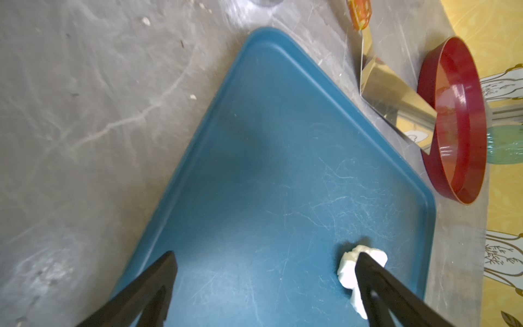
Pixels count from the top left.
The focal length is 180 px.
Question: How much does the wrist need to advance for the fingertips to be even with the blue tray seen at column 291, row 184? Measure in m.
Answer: Around 0.078 m.

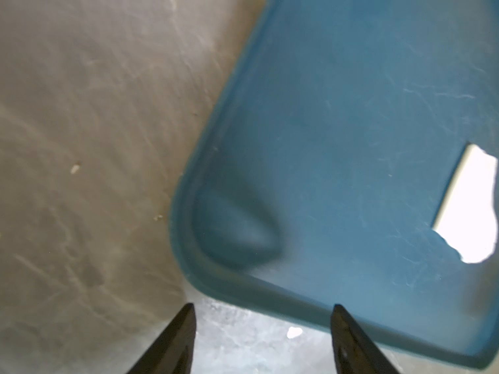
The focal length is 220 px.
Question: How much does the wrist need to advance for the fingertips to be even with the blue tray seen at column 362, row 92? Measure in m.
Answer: Around 0.071 m.

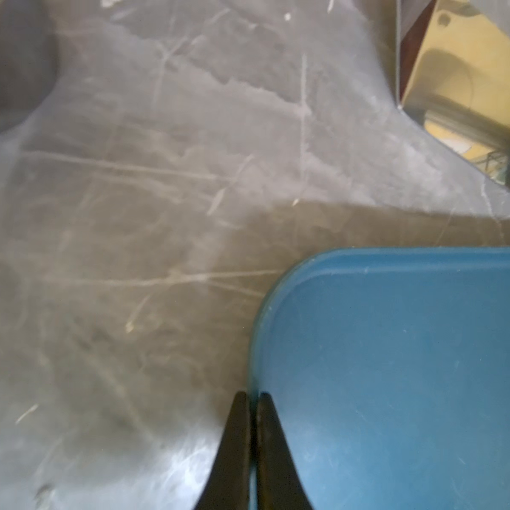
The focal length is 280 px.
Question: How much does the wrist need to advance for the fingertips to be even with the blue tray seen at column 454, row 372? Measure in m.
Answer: Around 0.038 m.

